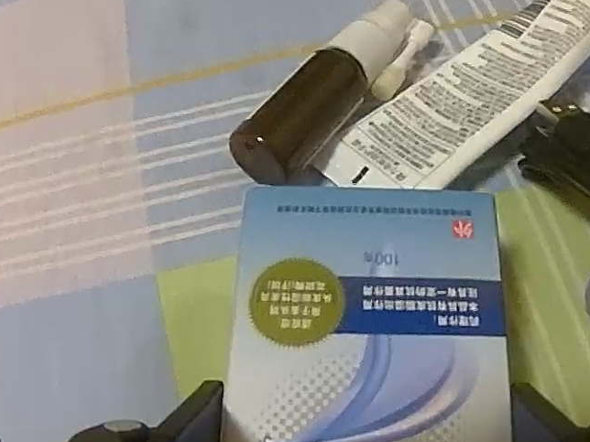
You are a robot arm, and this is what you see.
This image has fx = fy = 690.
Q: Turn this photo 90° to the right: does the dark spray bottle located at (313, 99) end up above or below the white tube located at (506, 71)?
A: above
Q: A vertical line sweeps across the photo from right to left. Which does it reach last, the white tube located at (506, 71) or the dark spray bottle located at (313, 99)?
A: the dark spray bottle
